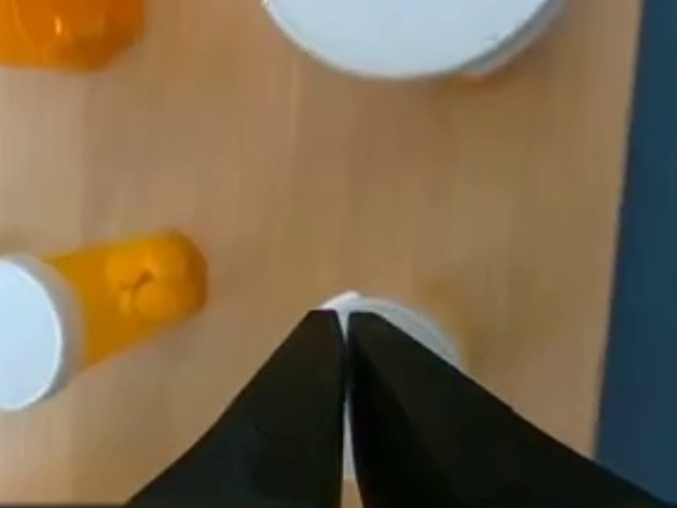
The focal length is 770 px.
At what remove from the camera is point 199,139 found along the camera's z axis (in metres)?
0.19

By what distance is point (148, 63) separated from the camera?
0.622ft

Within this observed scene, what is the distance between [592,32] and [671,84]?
0.06m

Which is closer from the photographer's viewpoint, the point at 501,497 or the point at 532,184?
the point at 501,497

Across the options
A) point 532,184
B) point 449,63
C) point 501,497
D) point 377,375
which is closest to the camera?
point 501,497

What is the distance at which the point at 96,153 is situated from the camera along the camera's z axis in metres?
0.20

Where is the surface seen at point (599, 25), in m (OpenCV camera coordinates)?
(0.056, -0.049, 0.168)

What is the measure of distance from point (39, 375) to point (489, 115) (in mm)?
110

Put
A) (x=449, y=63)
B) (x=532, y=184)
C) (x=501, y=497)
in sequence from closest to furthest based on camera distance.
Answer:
(x=501, y=497)
(x=449, y=63)
(x=532, y=184)

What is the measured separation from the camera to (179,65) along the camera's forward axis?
0.19 metres

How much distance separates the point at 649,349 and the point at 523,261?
7.1cm

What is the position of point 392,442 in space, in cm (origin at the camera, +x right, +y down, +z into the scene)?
(0.5, 1.9, 8.1)

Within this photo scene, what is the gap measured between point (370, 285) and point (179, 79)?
0.07 meters

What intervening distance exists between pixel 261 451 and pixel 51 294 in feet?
0.27

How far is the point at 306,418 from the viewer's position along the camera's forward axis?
7.2cm

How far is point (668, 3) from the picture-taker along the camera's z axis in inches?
8.30

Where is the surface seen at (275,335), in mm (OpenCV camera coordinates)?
(-16, 20, 194)

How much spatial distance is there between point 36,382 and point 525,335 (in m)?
0.11

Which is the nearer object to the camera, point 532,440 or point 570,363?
point 532,440

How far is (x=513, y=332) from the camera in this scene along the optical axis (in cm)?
18.4

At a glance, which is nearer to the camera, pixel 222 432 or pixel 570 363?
pixel 222 432

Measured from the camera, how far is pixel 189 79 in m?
0.19

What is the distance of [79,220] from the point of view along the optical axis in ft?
0.66
